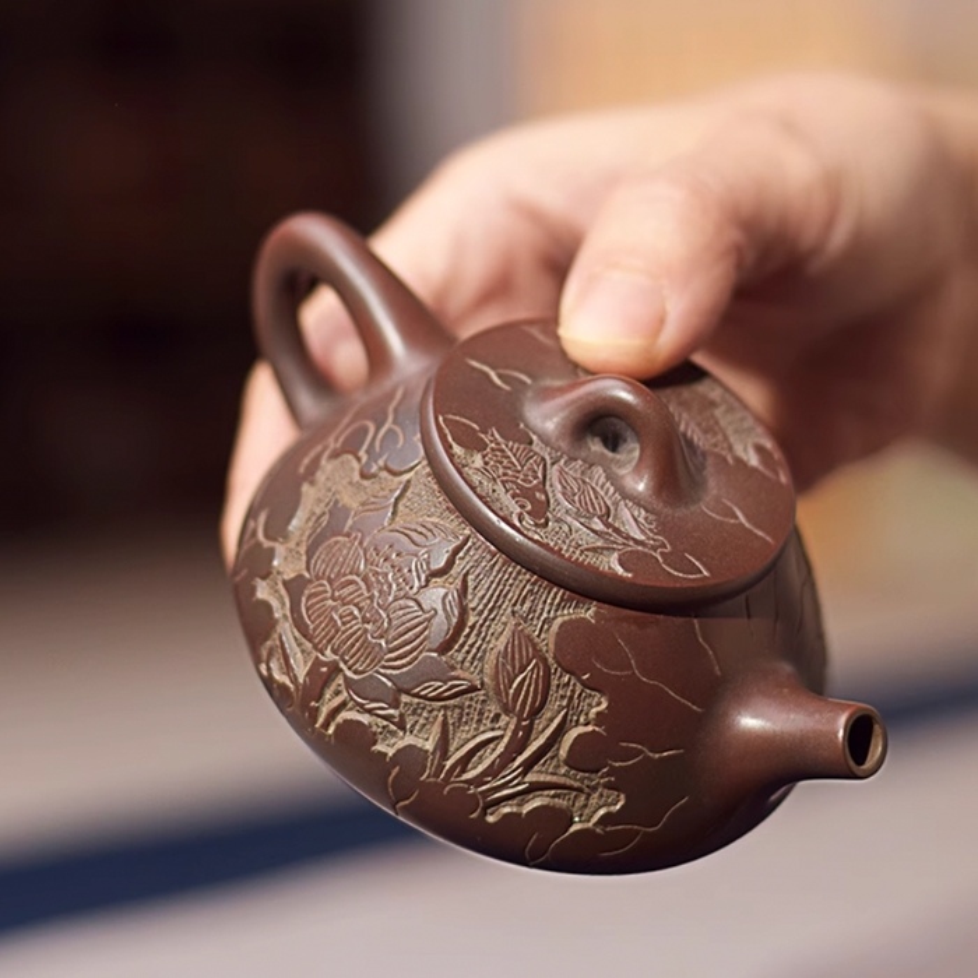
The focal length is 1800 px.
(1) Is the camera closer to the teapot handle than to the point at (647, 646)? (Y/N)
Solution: N.
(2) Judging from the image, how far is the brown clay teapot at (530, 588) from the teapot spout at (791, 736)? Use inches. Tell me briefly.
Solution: Around 1.7 inches, point to point.
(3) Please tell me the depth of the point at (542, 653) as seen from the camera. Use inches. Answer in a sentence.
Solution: It's about 10.0 inches away.
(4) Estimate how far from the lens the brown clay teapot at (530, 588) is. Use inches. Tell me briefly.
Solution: About 10.0 inches from the camera.
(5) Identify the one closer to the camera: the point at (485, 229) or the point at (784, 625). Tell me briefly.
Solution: The point at (784, 625), it seems.
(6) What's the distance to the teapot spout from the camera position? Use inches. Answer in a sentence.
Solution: I'd estimate 10.0 inches.
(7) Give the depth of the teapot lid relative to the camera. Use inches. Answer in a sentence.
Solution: Its depth is about 10.4 inches.
